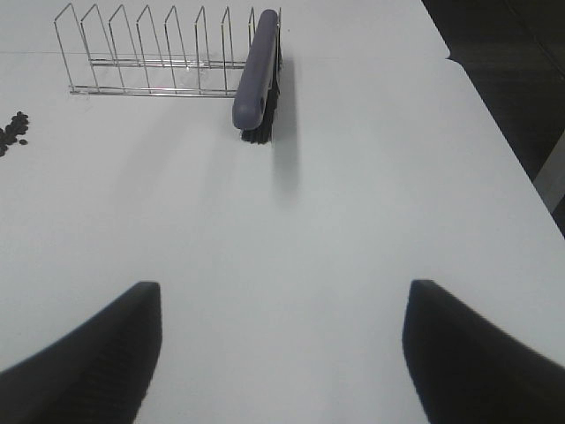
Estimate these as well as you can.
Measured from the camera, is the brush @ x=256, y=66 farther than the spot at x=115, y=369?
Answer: yes
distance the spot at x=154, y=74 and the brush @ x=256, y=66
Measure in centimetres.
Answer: Approximately 25.1 centimetres.
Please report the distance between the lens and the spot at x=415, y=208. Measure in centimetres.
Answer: Approximately 48.4 centimetres.
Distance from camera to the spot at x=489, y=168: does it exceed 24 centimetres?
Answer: yes
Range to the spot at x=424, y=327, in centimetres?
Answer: Roughly 10.7 centimetres from the viewpoint.
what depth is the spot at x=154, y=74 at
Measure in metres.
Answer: I'd estimate 0.680 metres.
